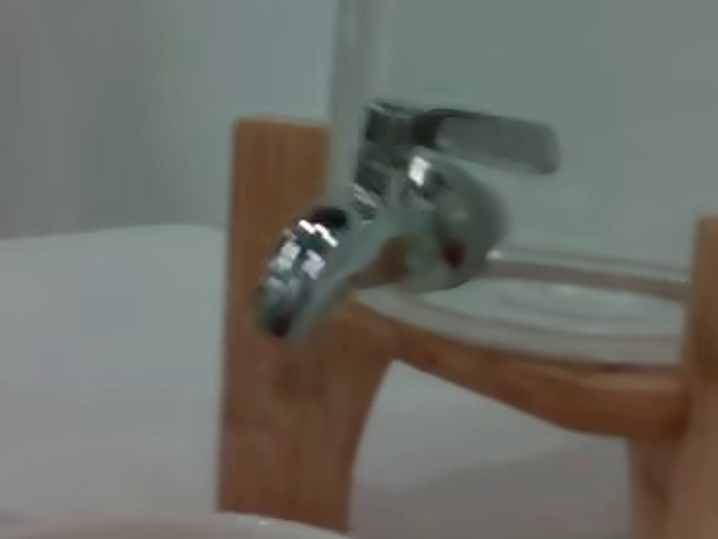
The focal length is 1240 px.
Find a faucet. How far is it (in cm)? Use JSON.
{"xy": [414, 223], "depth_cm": 29.4}
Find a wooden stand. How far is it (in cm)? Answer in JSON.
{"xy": [716, 426], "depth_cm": 27.6}
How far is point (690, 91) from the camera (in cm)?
29.1
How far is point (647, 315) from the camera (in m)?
0.30
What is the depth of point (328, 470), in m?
0.38
